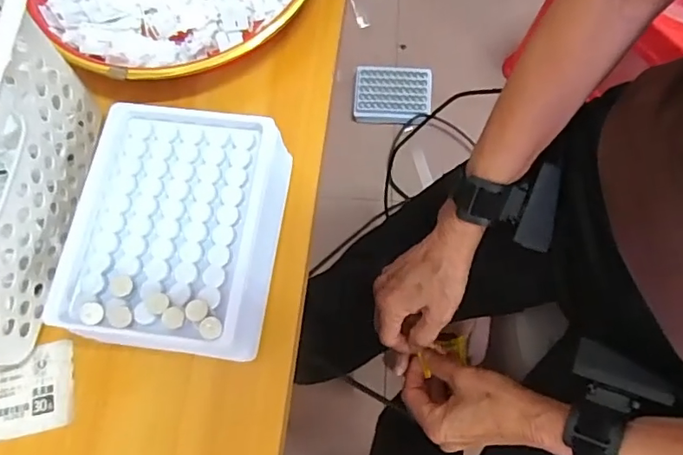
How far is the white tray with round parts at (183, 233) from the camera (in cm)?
30.2
